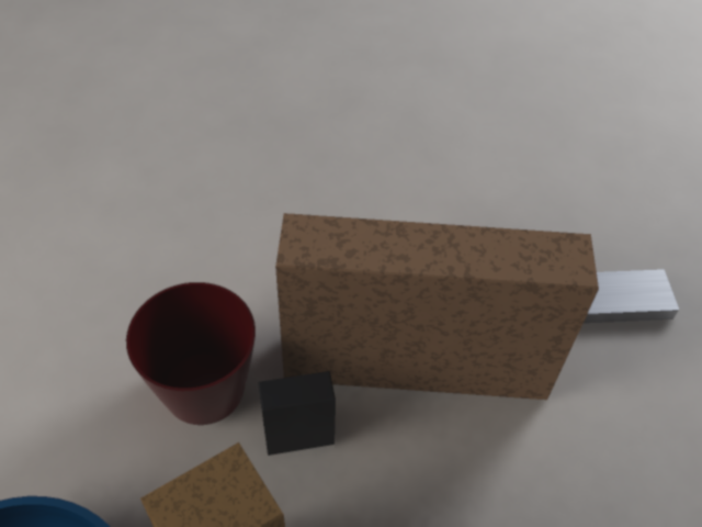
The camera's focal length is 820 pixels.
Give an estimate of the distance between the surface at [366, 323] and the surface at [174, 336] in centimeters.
about 11.2 centimetres

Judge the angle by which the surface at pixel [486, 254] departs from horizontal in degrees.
about 0°

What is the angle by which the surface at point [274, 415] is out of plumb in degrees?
about 0°

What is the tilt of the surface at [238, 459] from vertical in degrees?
about 89°

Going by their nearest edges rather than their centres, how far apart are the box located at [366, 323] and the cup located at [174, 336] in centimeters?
about 1.2 centimetres

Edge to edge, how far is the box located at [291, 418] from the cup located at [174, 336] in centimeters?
about 1.0 centimetres

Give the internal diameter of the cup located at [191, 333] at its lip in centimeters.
about 6.1 centimetres

